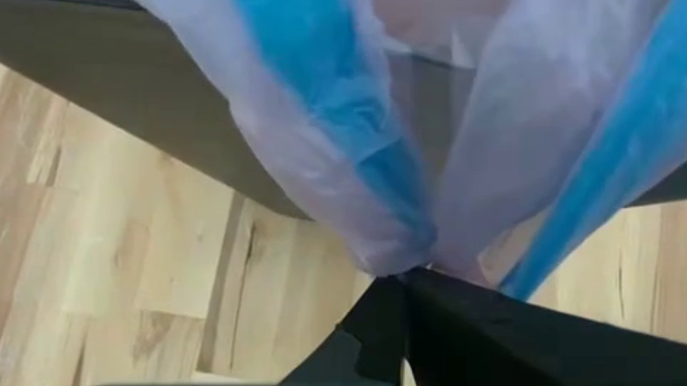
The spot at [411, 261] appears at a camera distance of 10 cm.
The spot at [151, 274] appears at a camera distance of 29 cm.
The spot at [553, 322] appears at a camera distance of 6 cm.
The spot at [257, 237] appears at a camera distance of 30 cm.
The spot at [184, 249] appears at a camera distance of 30 cm.
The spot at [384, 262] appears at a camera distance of 10 cm.
